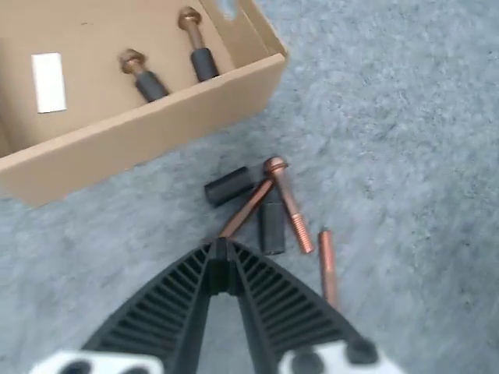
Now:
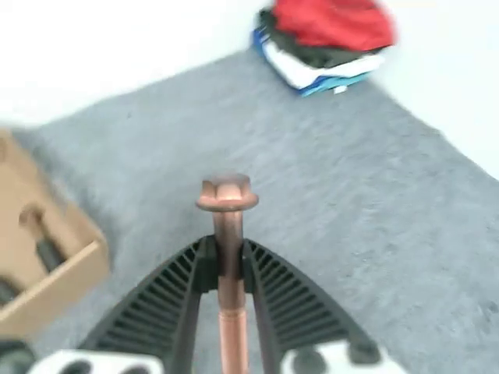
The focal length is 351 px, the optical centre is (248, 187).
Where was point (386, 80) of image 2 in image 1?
out of view
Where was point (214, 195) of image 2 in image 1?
moved
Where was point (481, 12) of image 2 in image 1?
out of view
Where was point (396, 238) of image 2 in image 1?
out of view
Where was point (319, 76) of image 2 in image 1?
out of view
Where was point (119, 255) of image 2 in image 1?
[276, 91]
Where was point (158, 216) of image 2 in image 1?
[324, 62]
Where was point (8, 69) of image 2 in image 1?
out of view
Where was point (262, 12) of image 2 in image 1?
out of view
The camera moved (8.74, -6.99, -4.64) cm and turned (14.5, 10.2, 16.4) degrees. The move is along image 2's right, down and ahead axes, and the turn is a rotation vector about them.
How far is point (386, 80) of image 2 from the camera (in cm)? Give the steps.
Same point in image 1: out of view, so can't triangulate
Depth by eye ≈ 62.3 cm
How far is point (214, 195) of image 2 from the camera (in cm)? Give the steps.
Same point in image 1: it moved, so can't triangulate
Depth by eye ≈ 11.4 cm
